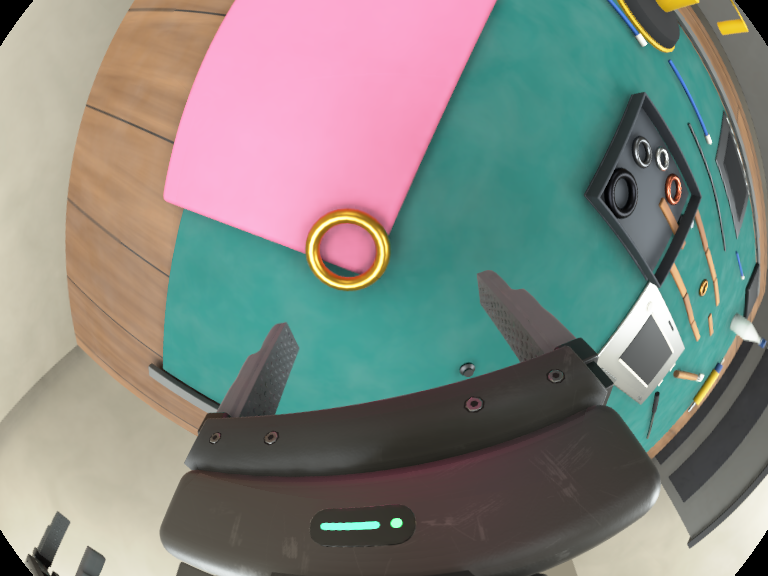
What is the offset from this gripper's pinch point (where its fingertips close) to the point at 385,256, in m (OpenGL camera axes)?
(0.002, 0.036, -0.036)

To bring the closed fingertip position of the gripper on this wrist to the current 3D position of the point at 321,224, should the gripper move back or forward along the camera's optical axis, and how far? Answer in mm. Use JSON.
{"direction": "forward", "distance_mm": 25}

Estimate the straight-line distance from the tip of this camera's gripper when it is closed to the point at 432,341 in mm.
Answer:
108

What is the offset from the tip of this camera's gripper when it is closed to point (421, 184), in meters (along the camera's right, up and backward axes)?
(0.028, 0.091, -0.038)

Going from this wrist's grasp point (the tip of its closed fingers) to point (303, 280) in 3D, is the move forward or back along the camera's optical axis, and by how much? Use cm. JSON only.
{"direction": "forward", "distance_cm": 6.7}

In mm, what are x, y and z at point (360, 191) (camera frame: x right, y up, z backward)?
(-16, 66, -179)

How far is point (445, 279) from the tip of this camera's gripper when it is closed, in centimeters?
8.8

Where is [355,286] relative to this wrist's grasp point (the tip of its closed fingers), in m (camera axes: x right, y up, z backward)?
(-0.020, 0.015, -0.045)

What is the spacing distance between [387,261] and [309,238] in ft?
0.186

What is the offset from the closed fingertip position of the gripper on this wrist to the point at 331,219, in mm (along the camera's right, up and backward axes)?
(-34, 60, -24)

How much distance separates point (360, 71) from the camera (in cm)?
14.4

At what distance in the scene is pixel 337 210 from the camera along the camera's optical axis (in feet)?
0.579

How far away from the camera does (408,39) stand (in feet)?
0.438

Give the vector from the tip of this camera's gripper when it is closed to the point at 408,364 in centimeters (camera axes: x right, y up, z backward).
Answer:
(2.4, -5.9, -10.3)

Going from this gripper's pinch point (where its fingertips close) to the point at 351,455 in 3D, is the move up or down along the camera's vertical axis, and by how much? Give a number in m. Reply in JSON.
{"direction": "down", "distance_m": 0.021}

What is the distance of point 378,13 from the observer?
0.406 ft

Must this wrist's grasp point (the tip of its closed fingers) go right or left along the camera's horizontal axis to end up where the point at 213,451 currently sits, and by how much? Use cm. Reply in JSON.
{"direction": "left", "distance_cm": 4.6}

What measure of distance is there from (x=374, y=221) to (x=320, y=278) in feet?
0.186

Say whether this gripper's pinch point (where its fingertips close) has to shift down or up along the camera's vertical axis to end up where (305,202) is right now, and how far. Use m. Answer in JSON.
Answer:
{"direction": "up", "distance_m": 0.075}

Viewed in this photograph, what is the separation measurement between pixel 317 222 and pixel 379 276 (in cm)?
5.8
